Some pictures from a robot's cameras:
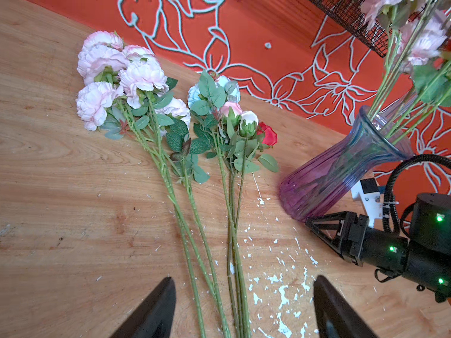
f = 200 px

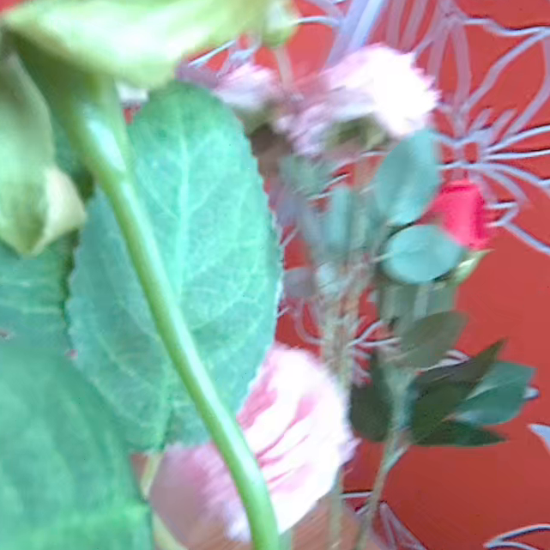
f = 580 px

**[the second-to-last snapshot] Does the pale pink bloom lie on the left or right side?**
left

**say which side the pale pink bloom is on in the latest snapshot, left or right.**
right

